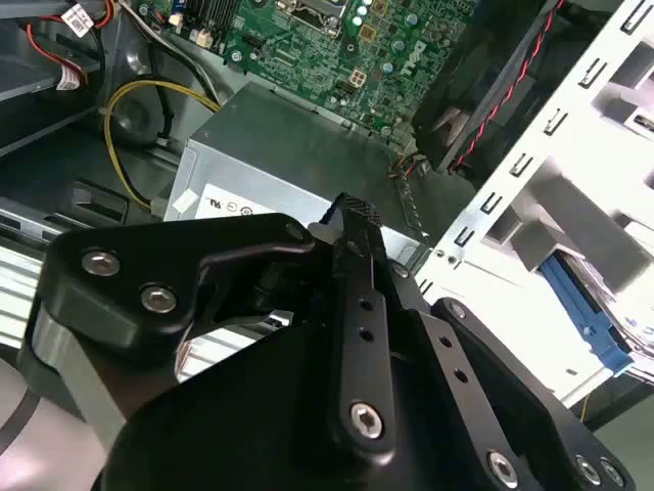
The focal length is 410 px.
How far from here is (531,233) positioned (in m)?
0.386

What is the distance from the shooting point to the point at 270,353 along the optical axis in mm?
81

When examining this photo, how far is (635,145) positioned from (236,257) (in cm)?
38.7

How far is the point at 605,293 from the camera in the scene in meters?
0.326

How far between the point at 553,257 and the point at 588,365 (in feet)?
0.761

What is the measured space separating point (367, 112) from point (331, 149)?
0.218 ft

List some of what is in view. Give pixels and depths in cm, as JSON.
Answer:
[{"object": "power supply", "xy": [275, 153], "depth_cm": 23.5}]

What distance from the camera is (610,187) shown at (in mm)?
363

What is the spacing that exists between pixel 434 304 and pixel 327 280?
37 millimetres

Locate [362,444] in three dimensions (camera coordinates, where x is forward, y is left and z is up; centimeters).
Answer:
(6.0, -0.6, -3.0)

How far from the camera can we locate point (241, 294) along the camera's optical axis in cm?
10.7

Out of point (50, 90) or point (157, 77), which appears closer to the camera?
point (50, 90)

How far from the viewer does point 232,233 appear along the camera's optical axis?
4.01 inches

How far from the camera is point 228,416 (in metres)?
0.064

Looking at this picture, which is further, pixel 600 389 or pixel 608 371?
pixel 600 389

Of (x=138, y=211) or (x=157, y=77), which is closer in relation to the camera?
(x=138, y=211)

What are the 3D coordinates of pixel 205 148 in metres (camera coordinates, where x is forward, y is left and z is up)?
(0.204, 0.060, 0.047)

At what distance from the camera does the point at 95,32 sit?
27.4 centimetres
